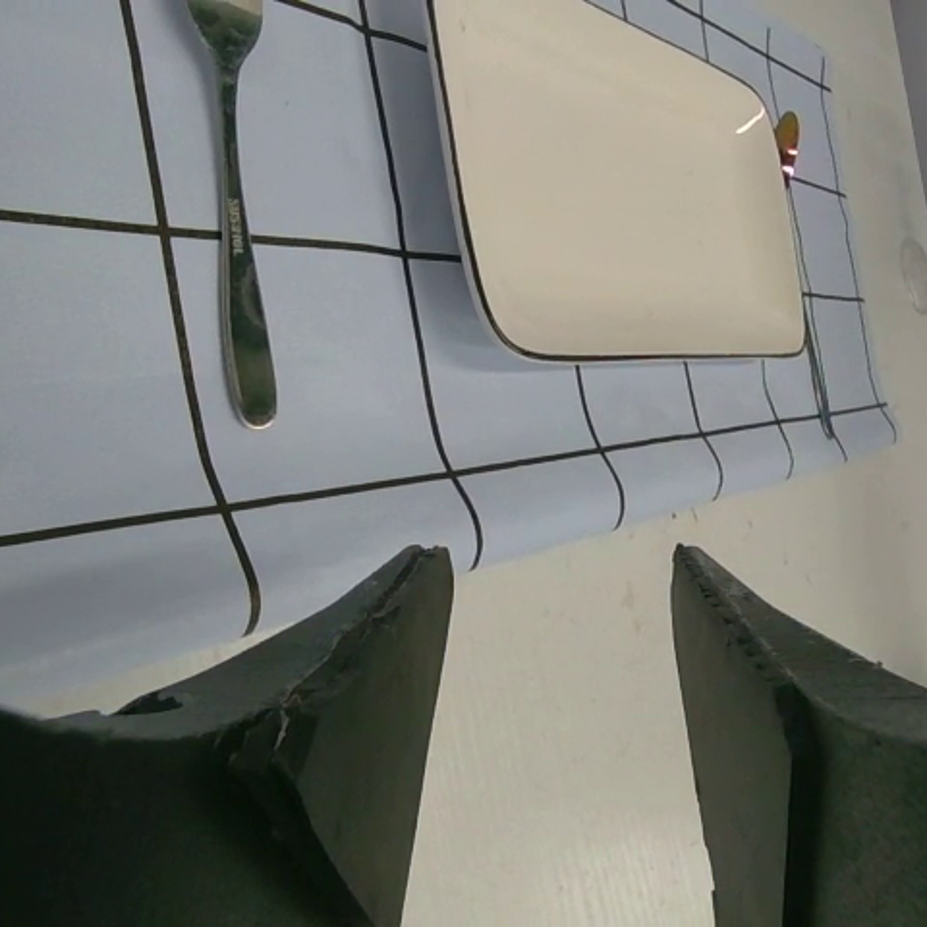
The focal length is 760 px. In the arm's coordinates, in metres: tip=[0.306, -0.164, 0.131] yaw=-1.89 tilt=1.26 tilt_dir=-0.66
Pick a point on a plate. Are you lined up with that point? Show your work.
Plate: pixel (618, 178)
Spot straight below the gripper: (307, 589)
Offset right in the image ≈ 0.133 m
Offset up in the image ≈ 0.198 m
Image right, in the arm's axes = (cos(yaw), sin(yaw)) = (cos(-1.89), sin(-1.89)) = (-0.314, -0.949)
Image up, in the arm's axes = (-sin(yaw), cos(yaw)) = (0.949, -0.314)
Move = offset right * image right + offset up * image up = 0.133 * (-0.314, -0.949) + 0.198 * (0.949, -0.314) = (0.146, -0.188) m
Target = tip + move = (0.306, -0.164) + (0.146, -0.188) = (0.452, -0.352) m
Distance to move = sqrt(0.146^2 + (-0.188)^2) = 0.238 m
Lined up (within 0.02 m)? 0.238 >= 0.02, so no
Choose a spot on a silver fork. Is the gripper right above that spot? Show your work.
Silver fork: pixel (232, 28)
Spot straight below the gripper: (307, 589)
Offset right in the image ≈ -0.043 m
Offset up in the image ≈ 0.164 m
Image right, in the arm's axes = (cos(yaw), sin(yaw)) = (cos(-1.89), sin(-1.89)) = (-0.314, -0.949)
Image up, in the arm's axes = (-sin(yaw), cos(yaw)) = (0.949, -0.314)
Move = offset right * image right + offset up * image up = -0.043 * (-0.314, -0.949) + 0.164 * (0.949, -0.314) = (0.169, -0.011) m
Target = tip + move = (0.306, -0.164) + (0.169, -0.011) = (0.475, -0.175) m
Distance to move = sqrt(0.169^2 + (-0.011)^2) = 0.169 m
Lined up (within 0.02 m)? 0.169 >= 0.02, so no
